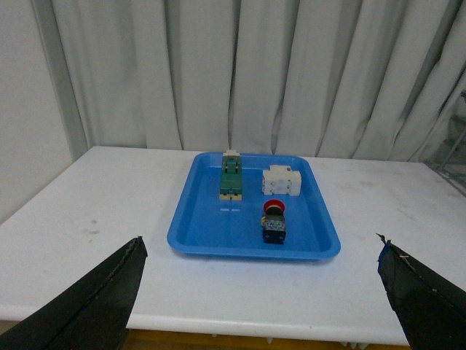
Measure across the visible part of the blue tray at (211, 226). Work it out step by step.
Real size ≈ 25.5 cm
Opposite edges: (178, 202), (326, 209)
Size in the image = √((326 - 178)² + (209 - 202)²) = 148 px
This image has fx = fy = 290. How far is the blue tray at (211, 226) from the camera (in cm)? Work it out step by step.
Distance from the camera = focal length · real size / size in the image = 290 · 25.5 / 148 = 50.0 cm
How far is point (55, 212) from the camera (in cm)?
52.7
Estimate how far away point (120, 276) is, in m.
0.08
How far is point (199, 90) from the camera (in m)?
0.65
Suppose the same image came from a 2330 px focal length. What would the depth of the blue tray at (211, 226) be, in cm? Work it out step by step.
Distance from the camera = focal length · real size / size in the image = 2330 · 25.5 / 148 = 401.5 cm
